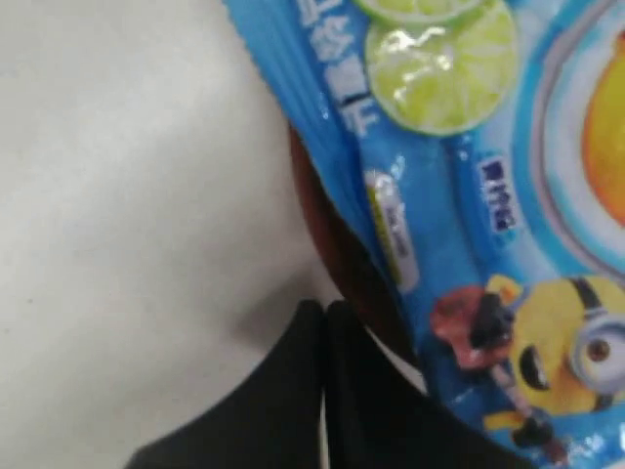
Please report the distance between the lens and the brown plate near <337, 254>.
around 11.7 cm

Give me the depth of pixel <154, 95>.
around 11.5 cm

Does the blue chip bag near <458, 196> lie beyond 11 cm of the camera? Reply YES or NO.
NO

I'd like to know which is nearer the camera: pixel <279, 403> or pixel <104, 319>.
pixel <279, 403>

